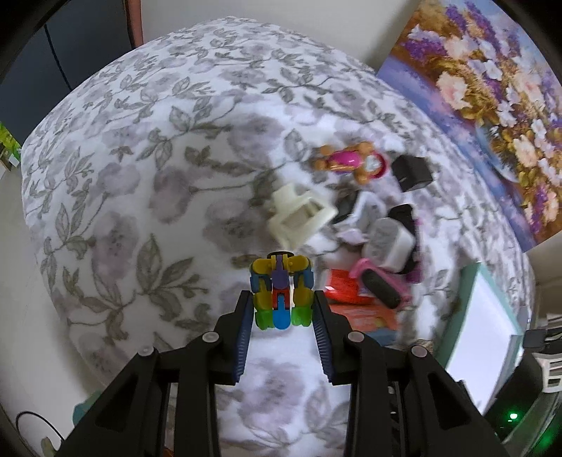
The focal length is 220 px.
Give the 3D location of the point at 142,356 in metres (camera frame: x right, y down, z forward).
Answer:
(-0.050, 0.042, 0.059)

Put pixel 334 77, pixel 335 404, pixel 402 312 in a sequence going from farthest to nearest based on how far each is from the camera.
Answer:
pixel 334 77 > pixel 402 312 > pixel 335 404

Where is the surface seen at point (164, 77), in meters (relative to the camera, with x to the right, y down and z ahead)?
(-0.192, -0.272, 0.241)

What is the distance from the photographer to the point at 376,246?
0.173 meters

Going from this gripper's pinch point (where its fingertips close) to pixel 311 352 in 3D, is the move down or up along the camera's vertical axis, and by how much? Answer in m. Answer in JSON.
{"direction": "down", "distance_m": 0.062}

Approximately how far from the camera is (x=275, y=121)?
235 millimetres

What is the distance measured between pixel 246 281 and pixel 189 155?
5.74 inches

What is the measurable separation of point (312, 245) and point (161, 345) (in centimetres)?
16.6

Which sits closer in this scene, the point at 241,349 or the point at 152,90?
the point at 241,349

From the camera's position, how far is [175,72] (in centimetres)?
24.7

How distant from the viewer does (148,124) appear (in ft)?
0.684

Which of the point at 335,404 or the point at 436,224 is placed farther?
the point at 436,224

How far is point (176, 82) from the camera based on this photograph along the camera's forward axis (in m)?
0.238

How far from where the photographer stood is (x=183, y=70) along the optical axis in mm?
250

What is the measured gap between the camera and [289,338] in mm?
172

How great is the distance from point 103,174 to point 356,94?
0.391 m

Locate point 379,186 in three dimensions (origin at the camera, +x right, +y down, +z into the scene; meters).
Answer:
(0.120, -0.066, 0.233)

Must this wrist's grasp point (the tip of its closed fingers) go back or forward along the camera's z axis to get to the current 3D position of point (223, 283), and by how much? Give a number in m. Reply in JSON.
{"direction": "forward", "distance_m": 0.046}

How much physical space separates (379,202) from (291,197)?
0.096 metres

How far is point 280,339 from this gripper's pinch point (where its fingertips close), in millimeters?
63

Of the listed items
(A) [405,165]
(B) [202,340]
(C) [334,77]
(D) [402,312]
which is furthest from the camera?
(C) [334,77]

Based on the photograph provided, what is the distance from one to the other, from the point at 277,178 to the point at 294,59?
0.287 meters

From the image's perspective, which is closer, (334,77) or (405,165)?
(405,165)

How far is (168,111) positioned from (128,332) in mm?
261

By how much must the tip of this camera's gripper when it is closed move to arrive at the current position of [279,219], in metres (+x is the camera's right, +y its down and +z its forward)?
(-0.001, -0.053, 0.047)

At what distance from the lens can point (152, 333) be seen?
15.2 centimetres

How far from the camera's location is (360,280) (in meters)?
0.163
